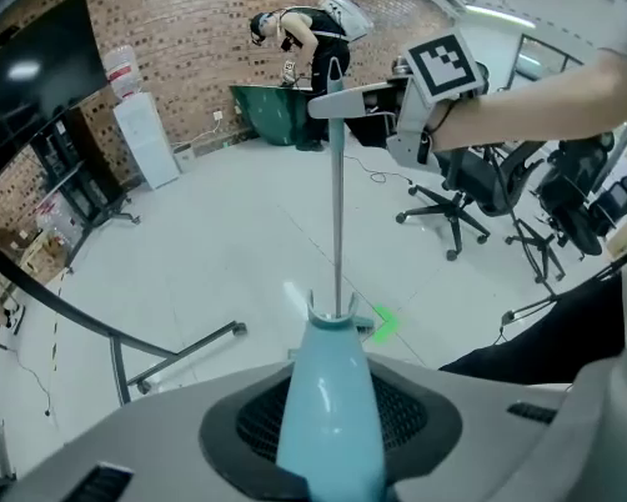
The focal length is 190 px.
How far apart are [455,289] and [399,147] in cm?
95.9

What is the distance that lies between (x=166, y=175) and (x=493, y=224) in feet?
9.507

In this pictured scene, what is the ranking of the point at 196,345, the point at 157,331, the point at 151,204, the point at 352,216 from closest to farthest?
1. the point at 196,345
2. the point at 157,331
3. the point at 352,216
4. the point at 151,204

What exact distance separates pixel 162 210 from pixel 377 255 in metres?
1.588

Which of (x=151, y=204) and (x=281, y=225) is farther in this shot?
(x=151, y=204)

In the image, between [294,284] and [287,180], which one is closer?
[294,284]

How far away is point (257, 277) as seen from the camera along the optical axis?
2.914ft

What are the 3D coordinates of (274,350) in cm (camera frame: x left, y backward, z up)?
(15.9, -67.9, -39.1)

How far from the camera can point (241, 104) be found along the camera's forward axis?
59.32 inches

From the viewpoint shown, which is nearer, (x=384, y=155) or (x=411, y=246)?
(x=411, y=246)

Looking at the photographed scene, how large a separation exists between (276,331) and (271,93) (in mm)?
1847

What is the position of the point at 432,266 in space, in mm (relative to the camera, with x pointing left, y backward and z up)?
(-654, -917, -80)

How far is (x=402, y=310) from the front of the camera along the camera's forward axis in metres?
0.773

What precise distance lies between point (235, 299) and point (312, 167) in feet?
4.055

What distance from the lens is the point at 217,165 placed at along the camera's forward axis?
5.413 feet

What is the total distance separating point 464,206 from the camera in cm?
91.2

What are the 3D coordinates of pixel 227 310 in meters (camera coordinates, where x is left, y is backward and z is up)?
(0.387, -0.784, -0.263)

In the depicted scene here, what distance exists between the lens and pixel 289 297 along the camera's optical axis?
82.1 centimetres

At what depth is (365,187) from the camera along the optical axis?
1.363 meters

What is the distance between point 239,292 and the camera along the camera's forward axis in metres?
0.837

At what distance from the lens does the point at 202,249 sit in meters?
1.004

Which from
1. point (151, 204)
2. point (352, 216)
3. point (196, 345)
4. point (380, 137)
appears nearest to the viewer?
point (380, 137)

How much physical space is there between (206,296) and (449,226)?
4.996ft
